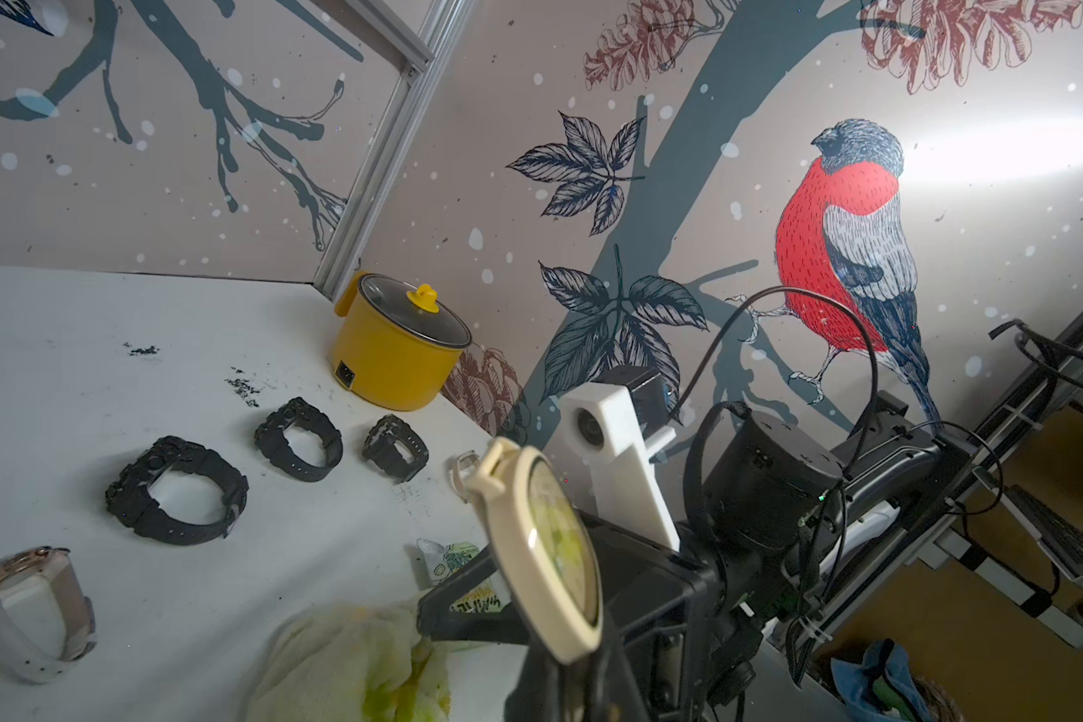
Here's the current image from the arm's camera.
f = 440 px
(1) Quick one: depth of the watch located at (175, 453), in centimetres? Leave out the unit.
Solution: 32.7
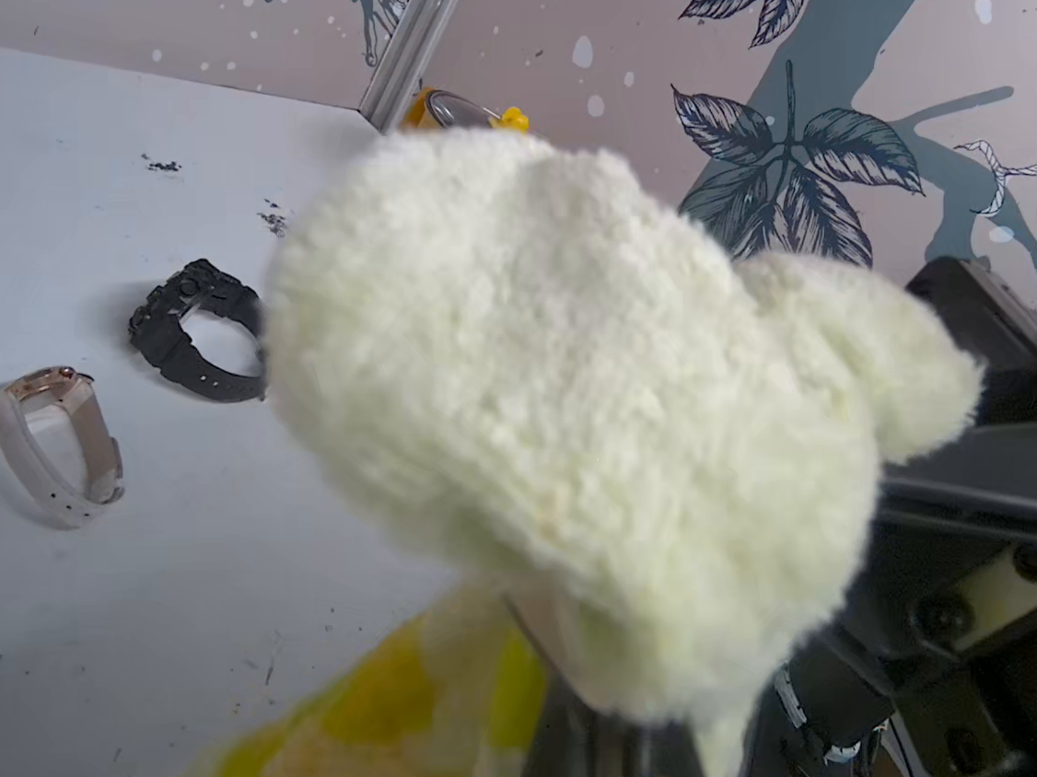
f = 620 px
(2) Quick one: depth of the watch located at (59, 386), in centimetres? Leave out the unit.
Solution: 28.9
